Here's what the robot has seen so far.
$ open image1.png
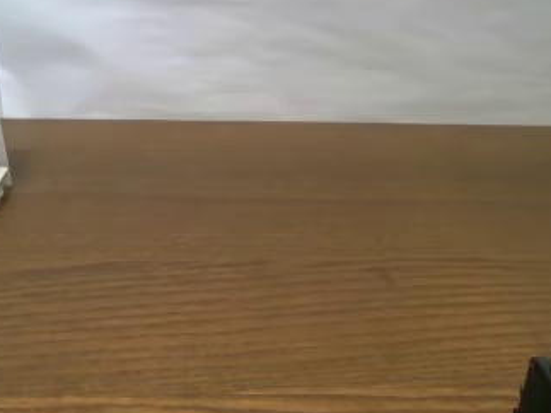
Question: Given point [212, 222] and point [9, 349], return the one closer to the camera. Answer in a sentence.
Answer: The nearer one is point [9, 349].

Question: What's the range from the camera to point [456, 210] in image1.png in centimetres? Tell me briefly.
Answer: Close to 49.7 centimetres.

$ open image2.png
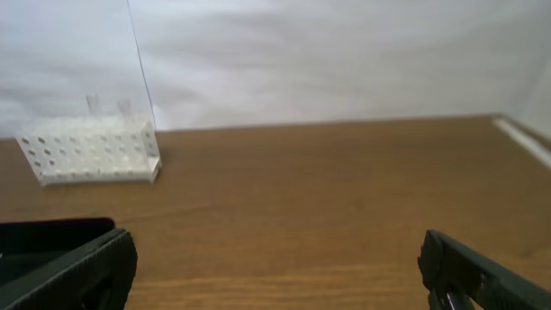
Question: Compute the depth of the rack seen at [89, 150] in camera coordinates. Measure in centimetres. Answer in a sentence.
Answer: That's 43.9 centimetres.

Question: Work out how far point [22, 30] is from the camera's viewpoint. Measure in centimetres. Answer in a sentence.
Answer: Its depth is about 52.4 centimetres.

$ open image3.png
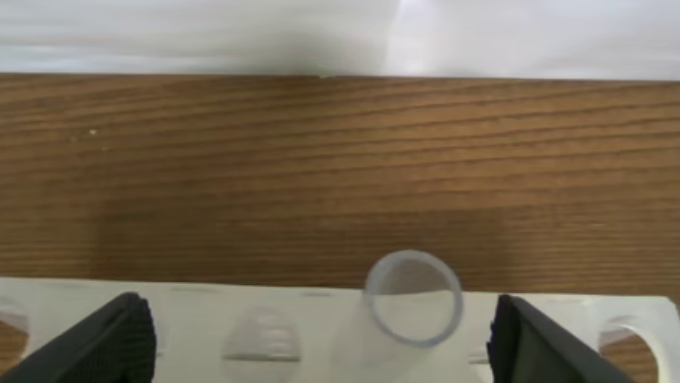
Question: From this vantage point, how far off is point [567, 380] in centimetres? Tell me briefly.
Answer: Looks like 7.0 centimetres.

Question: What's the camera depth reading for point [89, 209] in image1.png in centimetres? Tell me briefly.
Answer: About 45.6 centimetres.

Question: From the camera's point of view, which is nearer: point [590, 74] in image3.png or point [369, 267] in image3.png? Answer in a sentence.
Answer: Point [369, 267] in image3.png is closer.

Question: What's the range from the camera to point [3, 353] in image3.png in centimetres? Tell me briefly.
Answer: 20.4 centimetres.

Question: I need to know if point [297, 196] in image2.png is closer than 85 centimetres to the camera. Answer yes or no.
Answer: Yes

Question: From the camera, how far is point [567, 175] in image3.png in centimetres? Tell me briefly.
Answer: 25.8 centimetres or so.

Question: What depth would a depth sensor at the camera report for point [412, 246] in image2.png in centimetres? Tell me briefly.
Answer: Somewhere near 33.6 centimetres.

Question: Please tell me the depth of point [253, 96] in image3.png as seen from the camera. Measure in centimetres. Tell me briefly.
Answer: Roughly 26.9 centimetres.

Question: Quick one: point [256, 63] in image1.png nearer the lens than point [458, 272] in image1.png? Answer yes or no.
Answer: No

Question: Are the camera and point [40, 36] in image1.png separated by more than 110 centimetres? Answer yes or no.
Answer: No

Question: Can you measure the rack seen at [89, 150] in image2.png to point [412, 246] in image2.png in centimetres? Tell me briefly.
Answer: ~46.2 centimetres

